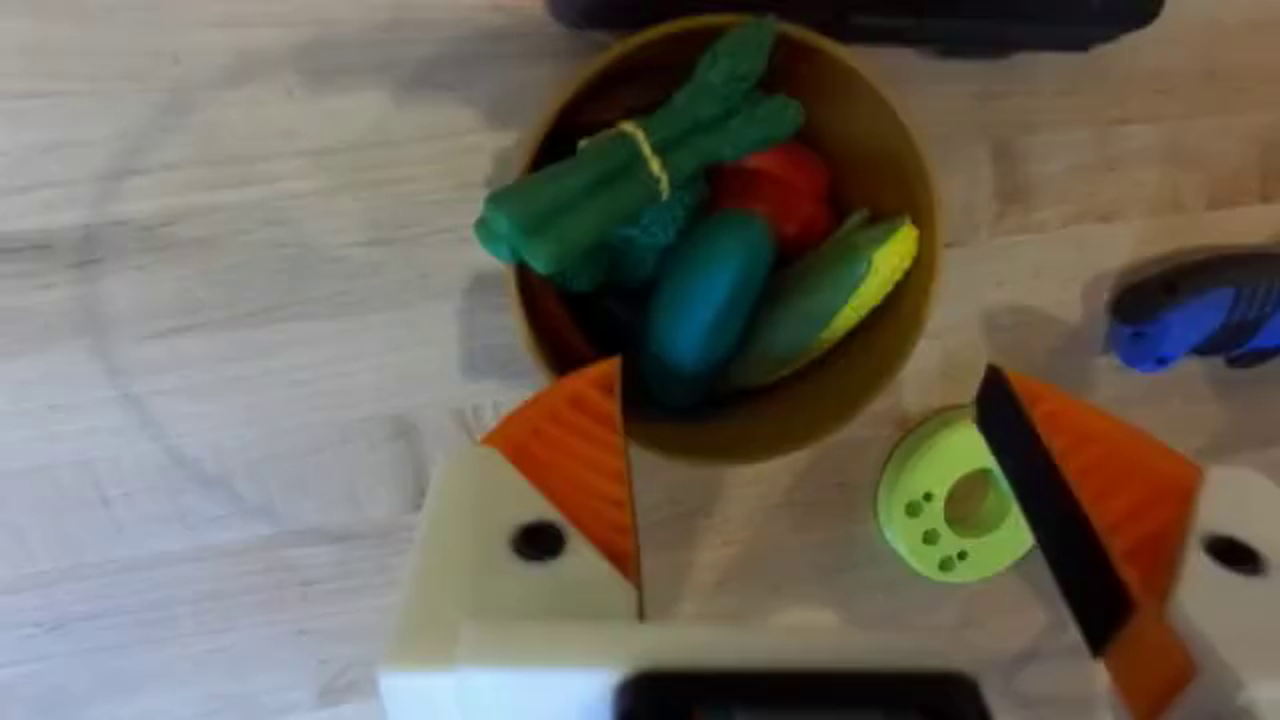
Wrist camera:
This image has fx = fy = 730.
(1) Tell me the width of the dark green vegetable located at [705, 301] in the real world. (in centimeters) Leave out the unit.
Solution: 3.5
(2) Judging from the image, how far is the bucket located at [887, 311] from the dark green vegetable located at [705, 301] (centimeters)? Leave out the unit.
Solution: 6.7
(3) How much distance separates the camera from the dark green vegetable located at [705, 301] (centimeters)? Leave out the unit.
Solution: 23.2
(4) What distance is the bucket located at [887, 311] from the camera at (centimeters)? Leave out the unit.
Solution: 25.1
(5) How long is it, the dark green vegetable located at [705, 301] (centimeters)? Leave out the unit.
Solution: 7.3
